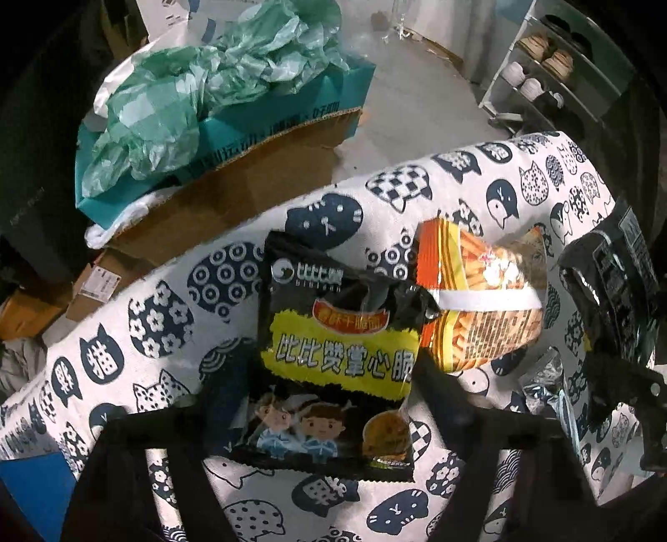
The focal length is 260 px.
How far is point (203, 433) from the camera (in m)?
0.063
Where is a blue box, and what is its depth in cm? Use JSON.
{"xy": [228, 134], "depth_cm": 19.3}
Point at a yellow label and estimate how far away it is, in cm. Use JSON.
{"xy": [376, 364], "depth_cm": 9.3}
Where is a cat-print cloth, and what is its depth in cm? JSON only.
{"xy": [181, 324], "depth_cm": 11.1}
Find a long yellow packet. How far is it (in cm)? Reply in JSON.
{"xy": [490, 292], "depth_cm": 10.6}
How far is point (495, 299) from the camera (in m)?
0.106
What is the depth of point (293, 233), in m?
0.122
